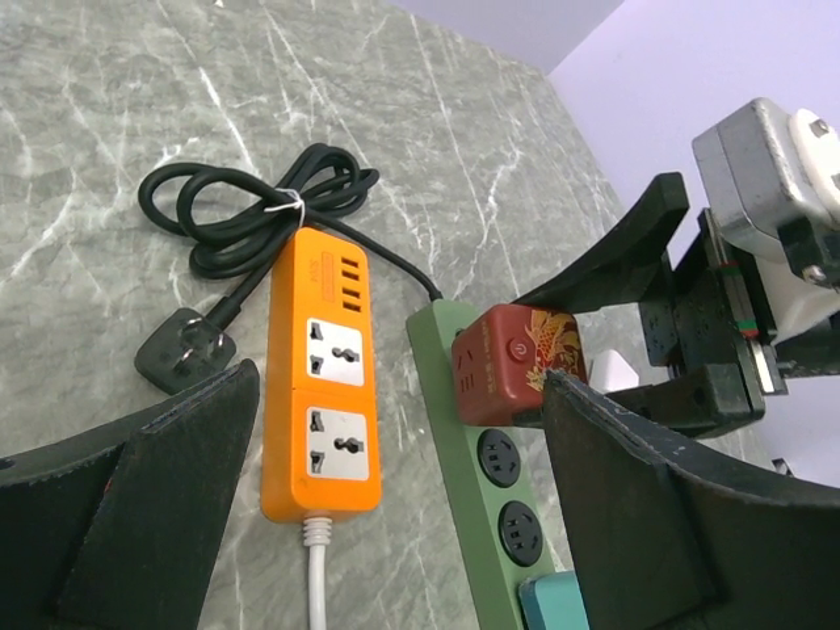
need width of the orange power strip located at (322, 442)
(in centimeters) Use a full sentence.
Measured across, the orange power strip located at (322, 442) comes to 5.7 cm.
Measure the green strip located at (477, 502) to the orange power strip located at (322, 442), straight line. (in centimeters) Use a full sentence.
distance from the green strip located at (477, 502) to the orange power strip located at (322, 442) is roughly 11.0 cm
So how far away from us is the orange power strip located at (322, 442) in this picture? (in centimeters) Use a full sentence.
As far as I can tell, the orange power strip located at (322, 442) is 24.5 cm from the camera.
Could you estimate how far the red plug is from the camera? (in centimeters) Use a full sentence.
The camera is separated from the red plug by 26.7 cm.
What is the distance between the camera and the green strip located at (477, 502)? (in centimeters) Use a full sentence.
The range from the camera to the green strip located at (477, 502) is 30.2 cm.
